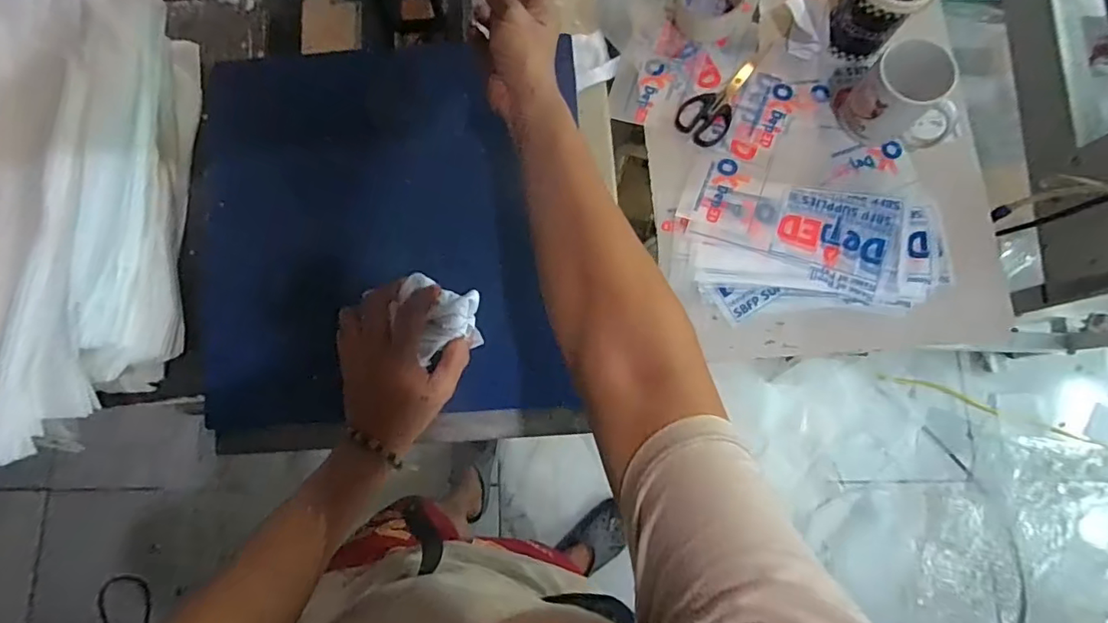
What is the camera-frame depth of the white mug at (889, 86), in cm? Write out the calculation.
Opposite edges: (835, 111), (955, 111)
Actual size parallel to the image plane ≈ 13.9 cm
Apparent size = 955 - 835 = 120 px
Focal length ≈ 530 px
Distance = focal length * actual size / apparent size = 530 * 13.9 / 120 = 61.4 cm
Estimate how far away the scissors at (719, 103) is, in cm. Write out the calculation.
Opposite edges: (674, 120), (773, 44)
Actual size parallel to the image plane ≈ 16.0 cm
Apparent size = sqrt((773 - 674)^2 + (120 - 44)^2) = 125 px
Distance = focal length * actual size / apparent size = 530 * 16.0 / 125 = 67.8 cm
